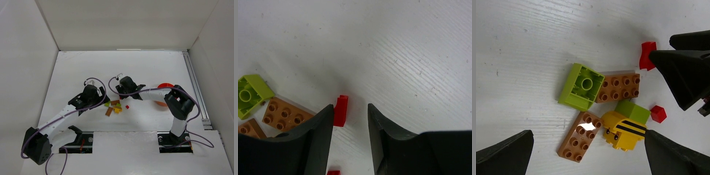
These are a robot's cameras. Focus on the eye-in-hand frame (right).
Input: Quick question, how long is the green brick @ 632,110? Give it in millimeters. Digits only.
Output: 44
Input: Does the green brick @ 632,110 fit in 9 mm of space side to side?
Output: nope
